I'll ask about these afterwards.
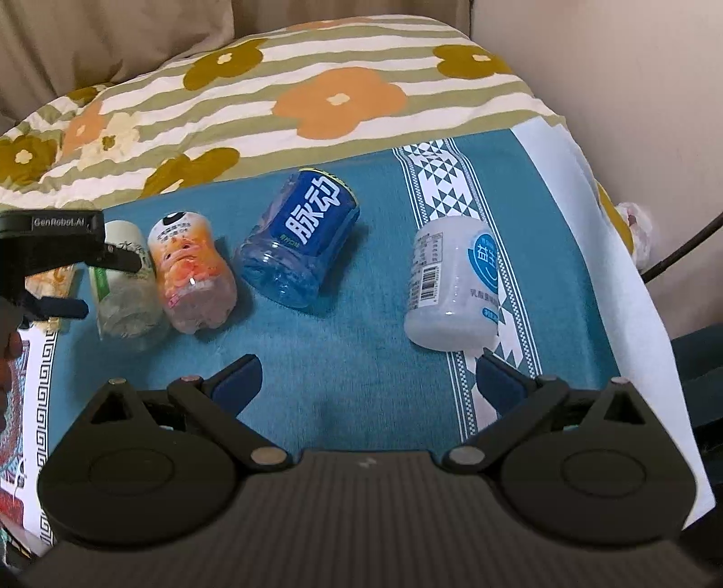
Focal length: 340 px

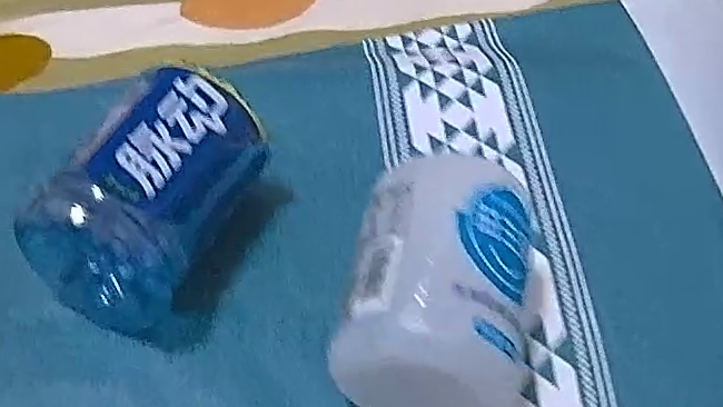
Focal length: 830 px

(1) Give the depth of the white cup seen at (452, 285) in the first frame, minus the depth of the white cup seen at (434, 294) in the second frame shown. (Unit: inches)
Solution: -2.0 in
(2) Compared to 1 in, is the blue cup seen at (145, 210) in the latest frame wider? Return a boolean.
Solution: true
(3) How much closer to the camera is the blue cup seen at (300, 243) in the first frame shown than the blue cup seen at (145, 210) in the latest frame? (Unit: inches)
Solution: 2.4 in
